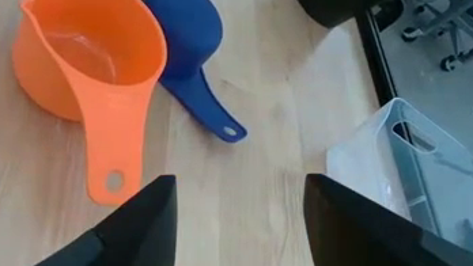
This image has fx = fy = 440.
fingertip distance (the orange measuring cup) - 8.2 in
